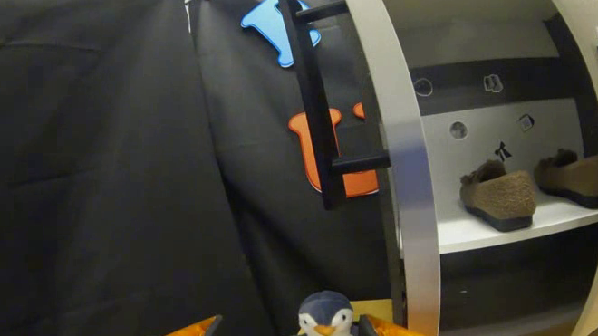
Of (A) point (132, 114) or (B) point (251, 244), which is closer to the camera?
(A) point (132, 114)

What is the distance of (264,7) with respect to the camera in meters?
0.865

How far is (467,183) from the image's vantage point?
44.9cm

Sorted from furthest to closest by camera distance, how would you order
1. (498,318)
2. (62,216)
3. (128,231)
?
(128,231) → (62,216) → (498,318)

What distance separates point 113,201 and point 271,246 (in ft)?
1.820

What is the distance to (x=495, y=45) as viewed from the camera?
0.475m

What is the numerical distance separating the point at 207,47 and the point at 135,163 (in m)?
0.516

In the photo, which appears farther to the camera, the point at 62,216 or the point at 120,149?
the point at 120,149

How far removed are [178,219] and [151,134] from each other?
258 millimetres

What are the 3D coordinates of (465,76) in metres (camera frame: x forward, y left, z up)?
(0.507, -0.343, 0.225)

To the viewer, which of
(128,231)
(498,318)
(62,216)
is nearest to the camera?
(498,318)

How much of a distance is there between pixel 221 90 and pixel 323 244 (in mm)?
644

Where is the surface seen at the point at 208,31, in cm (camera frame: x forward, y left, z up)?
(87.5, 31.1, 54.9)

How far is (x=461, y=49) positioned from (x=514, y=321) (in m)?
0.590

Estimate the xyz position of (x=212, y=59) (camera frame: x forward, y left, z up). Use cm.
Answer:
(86.4, 28.1, 41.0)

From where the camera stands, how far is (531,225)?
0.284m

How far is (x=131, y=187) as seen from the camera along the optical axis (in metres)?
0.596

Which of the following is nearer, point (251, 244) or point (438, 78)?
point (438, 78)

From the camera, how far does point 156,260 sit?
0.603 meters

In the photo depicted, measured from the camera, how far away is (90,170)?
0.513 metres

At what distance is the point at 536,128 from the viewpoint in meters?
0.459

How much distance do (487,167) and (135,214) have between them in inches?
28.55

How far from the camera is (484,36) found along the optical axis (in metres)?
0.481
